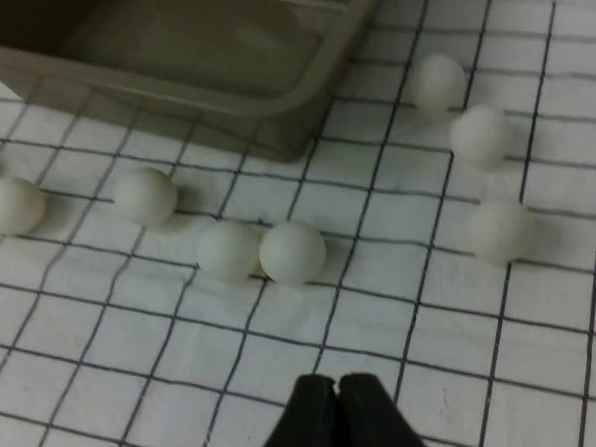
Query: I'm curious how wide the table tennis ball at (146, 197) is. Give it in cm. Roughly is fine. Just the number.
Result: 4
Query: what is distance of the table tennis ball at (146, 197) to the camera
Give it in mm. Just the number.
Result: 453
